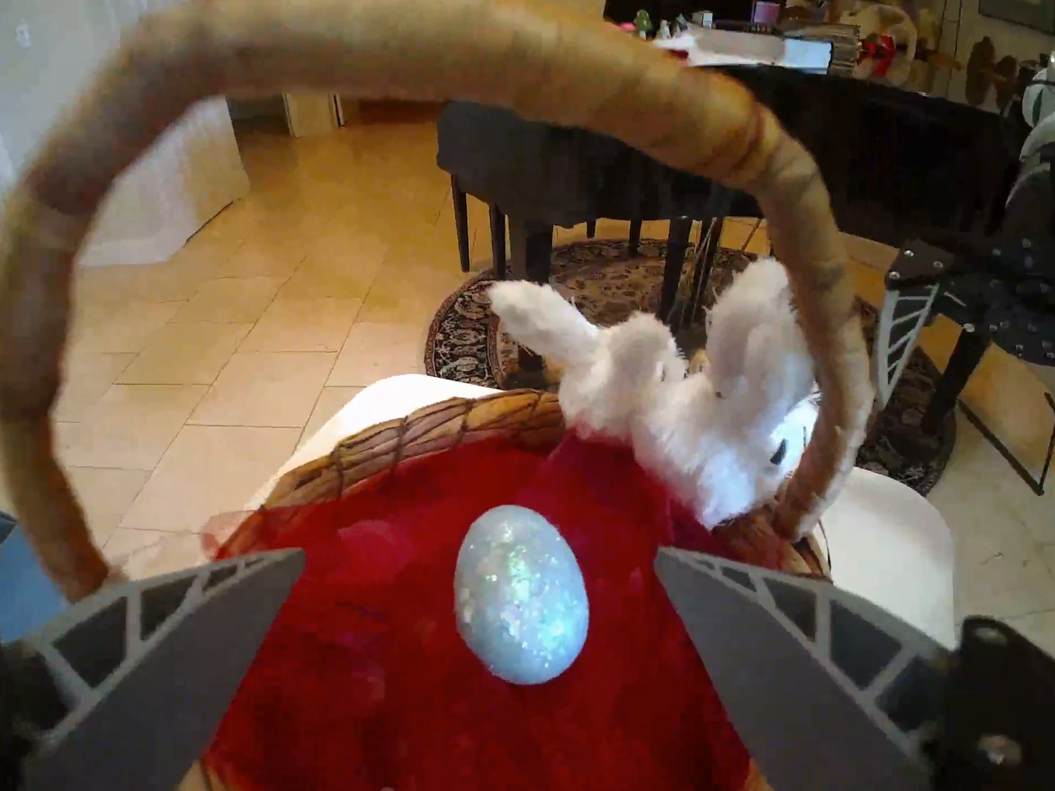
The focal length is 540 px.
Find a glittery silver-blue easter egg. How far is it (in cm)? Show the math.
Pixel: (521, 598)
Opposite edges: (521, 507), (521, 684)
Size in the image = 684 - 507 = 177 px
Actual size: about 5.2 cm
Depth = focal length * actual size / size in the image = 540 * 5.2 / 177 = 15.9 cm
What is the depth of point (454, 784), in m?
0.146
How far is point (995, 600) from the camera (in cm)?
104.4
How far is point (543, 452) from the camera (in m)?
0.239
